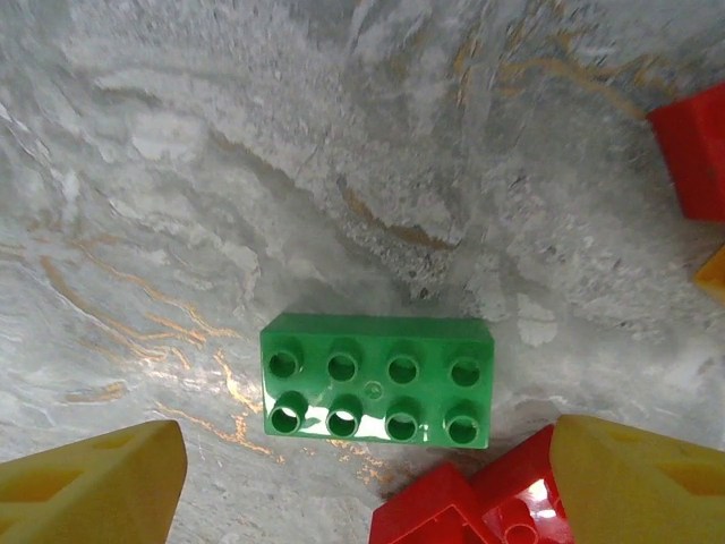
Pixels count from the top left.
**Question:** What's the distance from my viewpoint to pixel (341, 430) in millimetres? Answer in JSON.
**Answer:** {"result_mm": 123}

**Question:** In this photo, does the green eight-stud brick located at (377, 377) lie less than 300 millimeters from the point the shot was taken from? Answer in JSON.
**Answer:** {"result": true}

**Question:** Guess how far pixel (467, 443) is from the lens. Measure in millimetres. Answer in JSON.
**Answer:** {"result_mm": 117}

